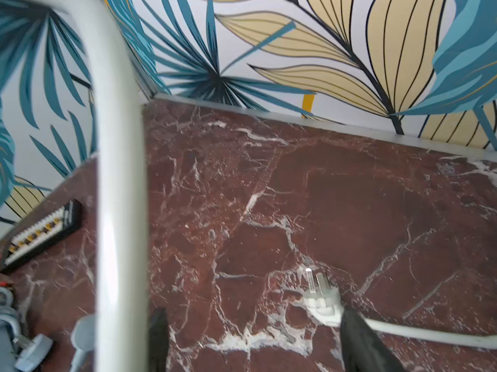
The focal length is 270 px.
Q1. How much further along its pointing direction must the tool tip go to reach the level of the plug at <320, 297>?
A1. about 11.2cm

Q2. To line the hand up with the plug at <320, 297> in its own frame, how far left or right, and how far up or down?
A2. right 6.3cm, then down 12.4cm

